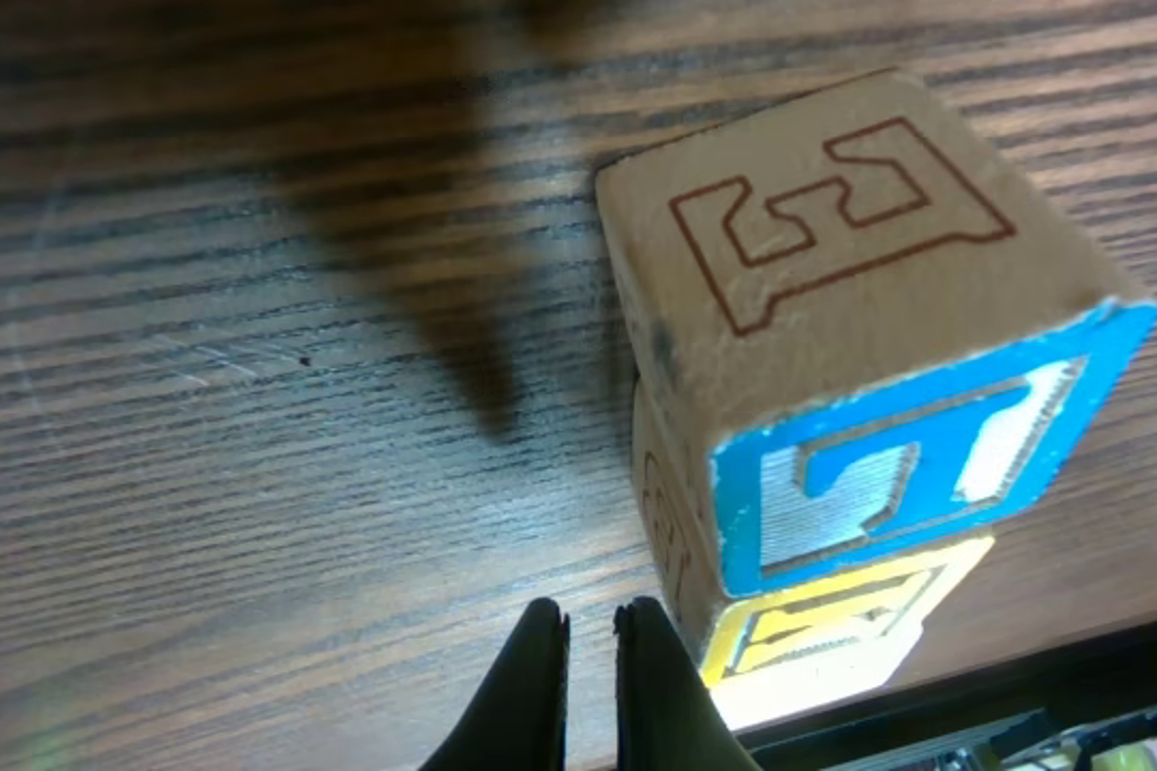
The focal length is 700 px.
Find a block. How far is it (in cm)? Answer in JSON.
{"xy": [888, 322], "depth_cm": 4.5}
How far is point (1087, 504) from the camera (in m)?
0.162
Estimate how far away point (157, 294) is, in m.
0.061
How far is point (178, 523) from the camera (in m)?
0.088
